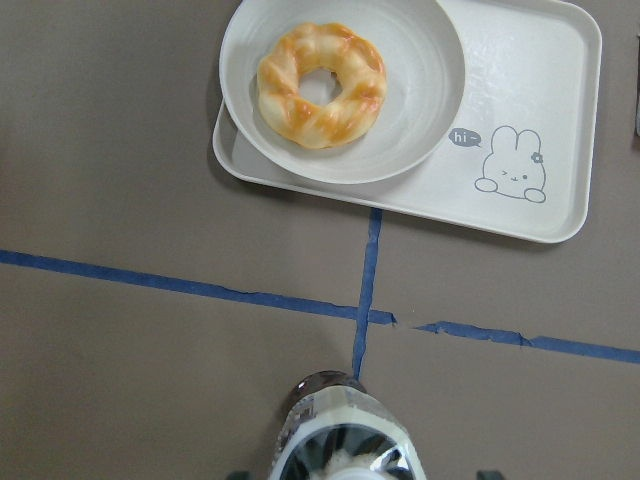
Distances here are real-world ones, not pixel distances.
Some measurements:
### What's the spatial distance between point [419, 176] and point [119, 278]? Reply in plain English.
The estimated distance from point [119, 278] to point [419, 176] is 256mm.

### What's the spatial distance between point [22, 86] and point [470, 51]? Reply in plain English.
The estimated distance from point [470, 51] to point [22, 86] is 390mm.

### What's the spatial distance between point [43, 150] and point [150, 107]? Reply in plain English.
The estimated distance from point [150, 107] to point [43, 150] is 94mm.

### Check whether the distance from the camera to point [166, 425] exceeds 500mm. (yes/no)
no

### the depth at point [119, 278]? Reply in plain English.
The camera sees point [119, 278] at a depth of 364mm.

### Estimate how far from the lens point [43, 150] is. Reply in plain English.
Looking through the camera, point [43, 150] is about 381mm away.

